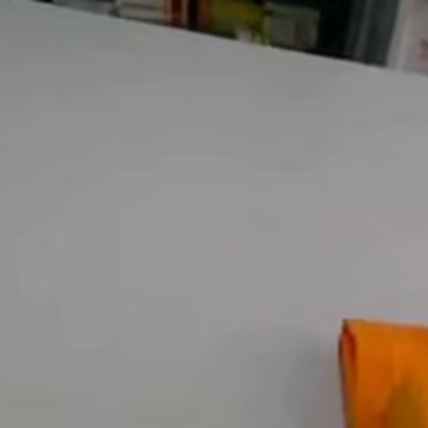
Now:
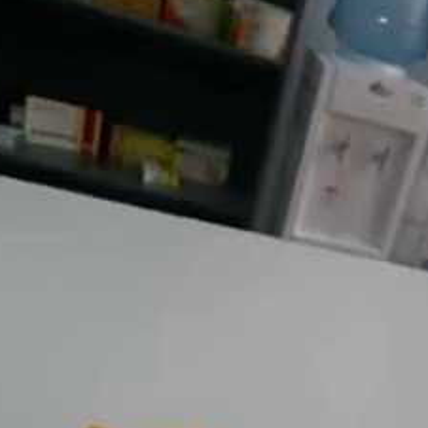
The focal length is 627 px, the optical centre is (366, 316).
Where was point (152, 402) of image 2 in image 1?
[376, 216]
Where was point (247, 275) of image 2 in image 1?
[414, 110]
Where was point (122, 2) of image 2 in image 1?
out of view
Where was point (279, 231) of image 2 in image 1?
hidden
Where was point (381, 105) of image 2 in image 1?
out of view
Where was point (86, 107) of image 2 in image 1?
out of view
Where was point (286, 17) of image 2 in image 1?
out of view
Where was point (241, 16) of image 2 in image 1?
out of view
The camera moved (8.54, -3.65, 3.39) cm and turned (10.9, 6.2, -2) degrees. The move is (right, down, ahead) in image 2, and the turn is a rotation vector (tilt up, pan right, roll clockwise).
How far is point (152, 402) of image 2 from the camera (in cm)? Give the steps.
Same point in image 1: (376, 216)
Lens distortion: small
With the camera's turn undone = (376, 216) rotated by (-10.9, -6.2, 2) degrees = (309, 335)
Disparity in x = 309 - 152 = 157 px
Pixels from centre = 309 - 366 = -57 px
Depth = (focal length * move right - pixels from centre * move ahead) / disparity = (627 * 8.54 - (-57) * 3.39) / 157 = (5354.58 - (-193.23)) / 157 = 5547.81 / 157 = 35.3 cm
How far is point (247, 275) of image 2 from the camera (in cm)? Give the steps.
Same point in image 1: (414, 110)
Lens distortion: small
With the camera's turn undone = (414, 110) rotated by (-10.9, -6.2, 2) degrees = (350, 237)
Disparity in x = 350 - 247 = 103 px
Pixels from centre = 350 - 366 = -16 px
Depth = (focal length * move right - pixels from centre * move ahead) / disparity = (627 * 8.54 - (-16) * 3.39) / 103 = (5354.58 - (-54.24)) / 103 = 5408.82 / 103 = 52.5 cm
